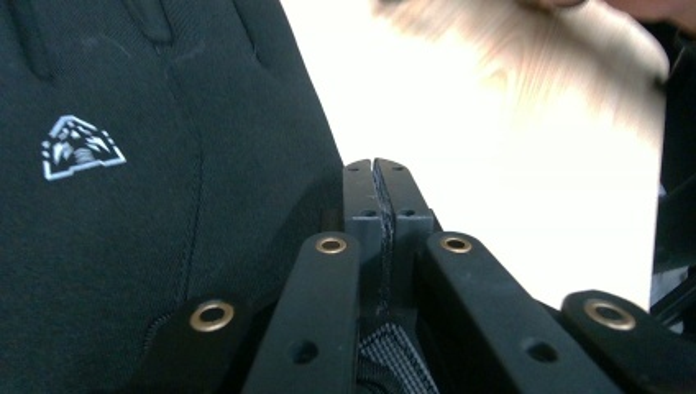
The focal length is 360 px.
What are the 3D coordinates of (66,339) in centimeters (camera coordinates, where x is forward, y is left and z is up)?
(8.8, 7.0, -3.5)

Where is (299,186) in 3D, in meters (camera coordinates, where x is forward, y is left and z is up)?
(0.125, 0.017, 0.004)

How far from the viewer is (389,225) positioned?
90mm

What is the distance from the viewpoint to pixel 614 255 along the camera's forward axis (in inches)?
6.82

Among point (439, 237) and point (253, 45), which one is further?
point (253, 45)

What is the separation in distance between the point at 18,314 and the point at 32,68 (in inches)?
2.75

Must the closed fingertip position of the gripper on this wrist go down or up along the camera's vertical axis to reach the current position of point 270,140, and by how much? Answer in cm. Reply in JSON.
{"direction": "up", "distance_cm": 2.3}

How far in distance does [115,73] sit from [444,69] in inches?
5.73

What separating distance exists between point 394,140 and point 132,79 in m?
0.099

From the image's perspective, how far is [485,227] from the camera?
0.500 ft

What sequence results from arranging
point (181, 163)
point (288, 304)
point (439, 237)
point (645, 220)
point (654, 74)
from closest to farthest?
1. point (288, 304)
2. point (439, 237)
3. point (181, 163)
4. point (645, 220)
5. point (654, 74)

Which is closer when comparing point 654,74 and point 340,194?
point 340,194

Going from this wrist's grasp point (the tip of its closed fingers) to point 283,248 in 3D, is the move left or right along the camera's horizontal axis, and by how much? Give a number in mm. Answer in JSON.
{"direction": "left", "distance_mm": 31}

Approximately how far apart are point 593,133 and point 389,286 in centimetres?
18.6

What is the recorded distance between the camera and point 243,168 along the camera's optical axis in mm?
121

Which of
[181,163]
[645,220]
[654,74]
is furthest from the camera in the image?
[654,74]

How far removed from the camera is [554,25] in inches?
9.49

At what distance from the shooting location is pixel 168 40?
0.129 m

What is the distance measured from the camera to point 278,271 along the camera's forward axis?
11.0 centimetres

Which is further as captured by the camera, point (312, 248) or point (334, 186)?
point (334, 186)

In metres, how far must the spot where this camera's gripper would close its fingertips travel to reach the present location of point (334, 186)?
0.024

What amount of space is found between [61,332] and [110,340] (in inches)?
0.43

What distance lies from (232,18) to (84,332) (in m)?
0.125

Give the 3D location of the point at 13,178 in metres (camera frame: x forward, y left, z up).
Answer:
(0.094, 0.089, 0.005)

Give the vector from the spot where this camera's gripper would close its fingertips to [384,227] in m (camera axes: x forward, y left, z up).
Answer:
(-0.021, 0.001, -0.006)

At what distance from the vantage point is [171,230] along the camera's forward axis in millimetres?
104

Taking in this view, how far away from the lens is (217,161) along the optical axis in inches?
4.65
